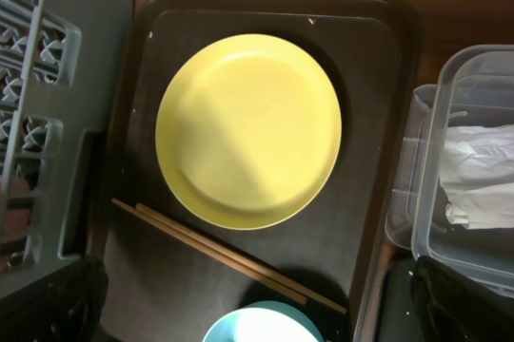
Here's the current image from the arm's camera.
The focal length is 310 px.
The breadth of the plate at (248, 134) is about 18.8 centimeters.
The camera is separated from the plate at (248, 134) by 30.9 centimeters.
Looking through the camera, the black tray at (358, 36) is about 28.3 centimeters away.
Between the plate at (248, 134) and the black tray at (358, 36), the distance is 13.6 centimeters.
